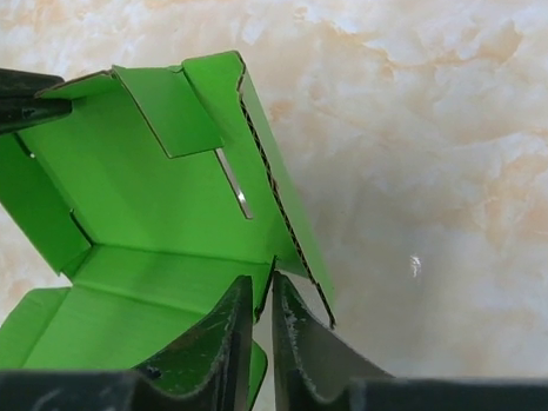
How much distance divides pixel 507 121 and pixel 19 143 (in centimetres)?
21.4

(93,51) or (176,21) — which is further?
(93,51)

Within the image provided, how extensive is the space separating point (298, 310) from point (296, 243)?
0.046m

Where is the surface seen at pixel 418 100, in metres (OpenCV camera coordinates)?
(0.070, -0.051, 0.226)

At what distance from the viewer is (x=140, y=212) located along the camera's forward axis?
0.196m

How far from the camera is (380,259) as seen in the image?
0.218m

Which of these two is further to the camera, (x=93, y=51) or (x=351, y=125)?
(x=93, y=51)

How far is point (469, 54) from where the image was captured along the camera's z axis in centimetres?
22.1

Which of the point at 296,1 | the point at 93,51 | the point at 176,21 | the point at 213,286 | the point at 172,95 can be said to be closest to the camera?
the point at 172,95

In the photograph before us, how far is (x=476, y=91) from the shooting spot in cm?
21.6

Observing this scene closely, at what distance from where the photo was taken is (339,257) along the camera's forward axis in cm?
22.6

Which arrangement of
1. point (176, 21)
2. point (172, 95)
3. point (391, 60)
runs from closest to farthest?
point (172, 95) < point (391, 60) < point (176, 21)

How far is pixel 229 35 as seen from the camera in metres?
0.279

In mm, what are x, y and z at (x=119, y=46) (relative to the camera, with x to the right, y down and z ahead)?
(-105, -108, 315)

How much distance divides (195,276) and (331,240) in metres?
0.073

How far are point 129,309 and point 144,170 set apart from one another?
60 mm

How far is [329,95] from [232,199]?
0.108 m

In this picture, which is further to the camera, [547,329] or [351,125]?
[351,125]

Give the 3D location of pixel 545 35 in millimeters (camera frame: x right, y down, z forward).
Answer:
(123, -77, 209)

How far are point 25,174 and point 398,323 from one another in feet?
0.586

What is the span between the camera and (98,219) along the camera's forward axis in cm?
21.3

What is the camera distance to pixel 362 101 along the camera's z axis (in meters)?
0.237

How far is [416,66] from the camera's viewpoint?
0.754 feet
